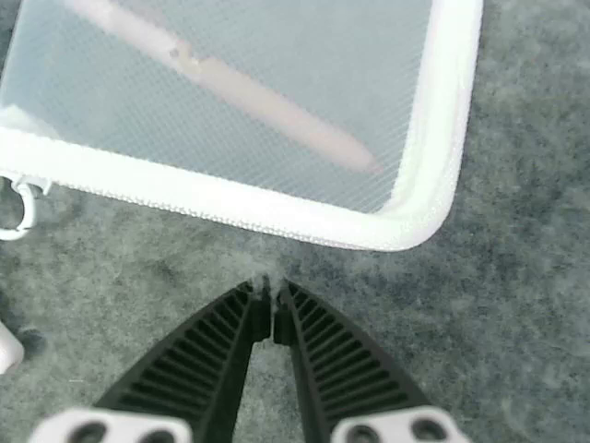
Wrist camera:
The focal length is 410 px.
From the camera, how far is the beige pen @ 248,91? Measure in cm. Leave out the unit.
14.6
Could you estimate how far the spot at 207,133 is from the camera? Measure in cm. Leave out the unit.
14.4
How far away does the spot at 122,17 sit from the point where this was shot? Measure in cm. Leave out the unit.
14.8
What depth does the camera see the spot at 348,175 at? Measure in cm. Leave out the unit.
14.2
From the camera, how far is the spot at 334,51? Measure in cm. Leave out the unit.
14.6
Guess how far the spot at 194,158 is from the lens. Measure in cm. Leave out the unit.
14.3
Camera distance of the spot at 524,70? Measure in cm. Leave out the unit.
14.4
